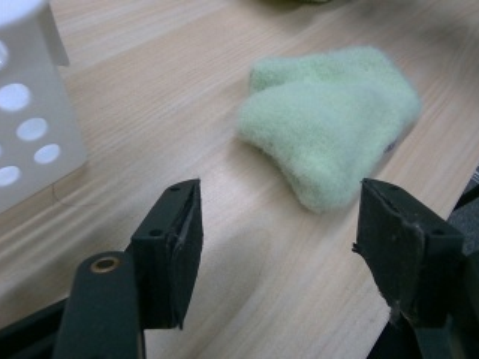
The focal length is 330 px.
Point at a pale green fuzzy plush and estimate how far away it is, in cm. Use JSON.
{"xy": [331, 106], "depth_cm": 15.3}
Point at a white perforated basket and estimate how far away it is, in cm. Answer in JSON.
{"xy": [9, 138], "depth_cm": 10.0}
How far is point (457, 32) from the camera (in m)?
0.261
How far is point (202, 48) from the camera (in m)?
0.194
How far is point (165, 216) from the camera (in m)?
0.079
